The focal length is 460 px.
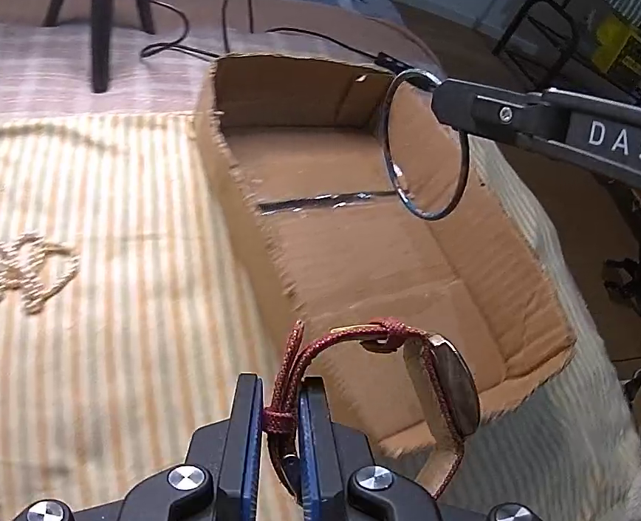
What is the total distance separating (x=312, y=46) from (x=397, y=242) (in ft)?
0.883

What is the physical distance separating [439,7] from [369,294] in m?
1.994

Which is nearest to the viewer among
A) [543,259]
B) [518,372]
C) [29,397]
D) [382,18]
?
[29,397]

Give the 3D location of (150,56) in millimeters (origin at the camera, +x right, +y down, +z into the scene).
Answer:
(-150, -186, 363)

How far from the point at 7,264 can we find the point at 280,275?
0.155 meters

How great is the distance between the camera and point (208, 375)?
0.737 ft

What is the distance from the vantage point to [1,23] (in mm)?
323

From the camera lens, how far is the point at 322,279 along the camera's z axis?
28.2cm

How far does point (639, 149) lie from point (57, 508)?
13.1cm

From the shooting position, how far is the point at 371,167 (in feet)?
1.178

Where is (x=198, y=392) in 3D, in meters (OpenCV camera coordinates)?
(-0.061, 0.066, 0.218)

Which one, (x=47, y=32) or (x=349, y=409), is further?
(x=47, y=32)

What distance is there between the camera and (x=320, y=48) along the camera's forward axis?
0.470m

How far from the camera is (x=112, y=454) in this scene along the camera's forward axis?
18.3 cm

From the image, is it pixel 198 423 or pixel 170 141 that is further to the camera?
pixel 170 141

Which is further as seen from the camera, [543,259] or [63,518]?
[543,259]

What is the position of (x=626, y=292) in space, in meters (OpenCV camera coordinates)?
(0.856, 0.080, 1.059)

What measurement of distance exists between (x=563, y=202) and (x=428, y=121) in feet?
3.664

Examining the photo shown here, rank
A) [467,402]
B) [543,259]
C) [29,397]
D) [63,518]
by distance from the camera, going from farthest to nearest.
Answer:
[543,259]
[29,397]
[467,402]
[63,518]

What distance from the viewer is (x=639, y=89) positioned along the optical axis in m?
2.156

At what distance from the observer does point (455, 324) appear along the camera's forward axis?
0.983ft

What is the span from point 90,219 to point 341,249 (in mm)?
161

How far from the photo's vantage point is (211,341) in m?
0.236
